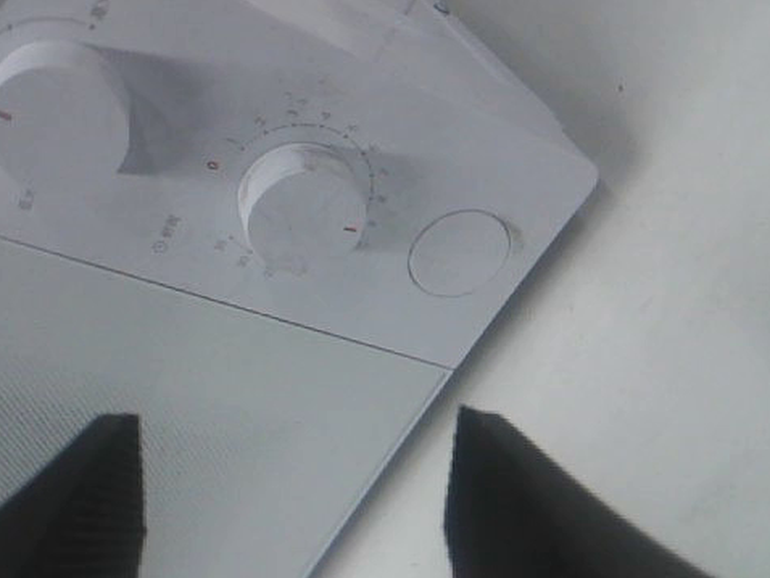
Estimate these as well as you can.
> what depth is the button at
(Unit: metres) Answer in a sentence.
The depth is 0.272 metres.
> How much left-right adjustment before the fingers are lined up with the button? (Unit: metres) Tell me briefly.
0.060 metres right, roughly.
